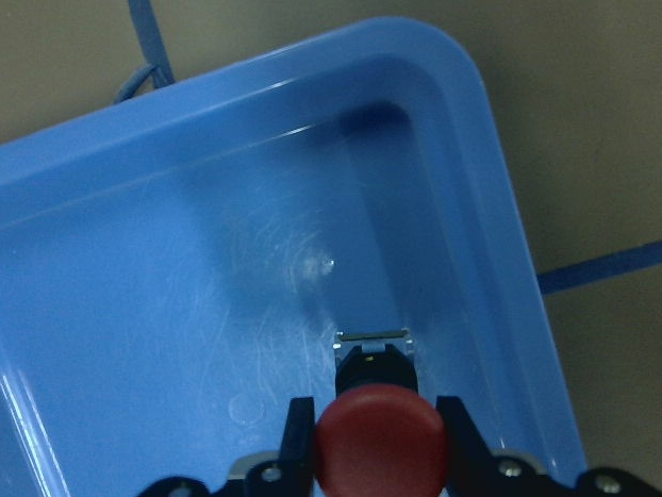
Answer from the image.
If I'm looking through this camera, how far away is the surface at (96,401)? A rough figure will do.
Estimated at 23 cm.

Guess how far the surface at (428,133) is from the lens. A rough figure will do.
Its depth is about 21 cm.

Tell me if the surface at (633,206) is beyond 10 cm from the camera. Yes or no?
Yes

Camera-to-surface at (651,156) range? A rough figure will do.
Looks like 21 cm.

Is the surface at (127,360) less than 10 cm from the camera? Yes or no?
No

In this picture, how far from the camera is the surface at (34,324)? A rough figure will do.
About 23 cm from the camera.

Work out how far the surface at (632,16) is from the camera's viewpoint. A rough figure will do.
It's roughly 20 cm from the lens.

